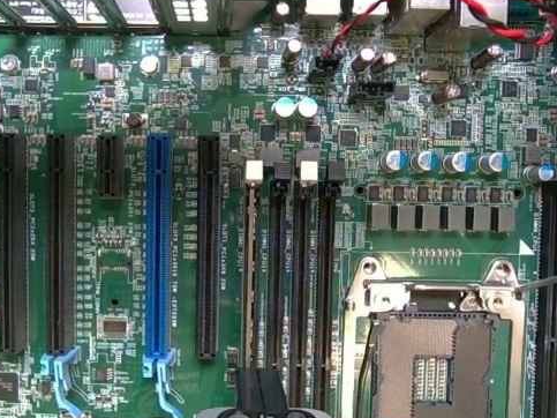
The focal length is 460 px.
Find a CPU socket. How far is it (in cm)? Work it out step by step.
Position in the image: (434, 361)
Edges: (342, 359), (523, 363)
Apparent size = √((523 − 342)² + (363 − 359)²) = 181 px
Actual size ≈ 7.8 cm
Distance = focal length × actual size ÷ apparent size = 460 × 7.8 ÷ 181 = 19.8 cm
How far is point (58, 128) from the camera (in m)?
0.191
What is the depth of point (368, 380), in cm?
19.2
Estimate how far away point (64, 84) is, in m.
0.190
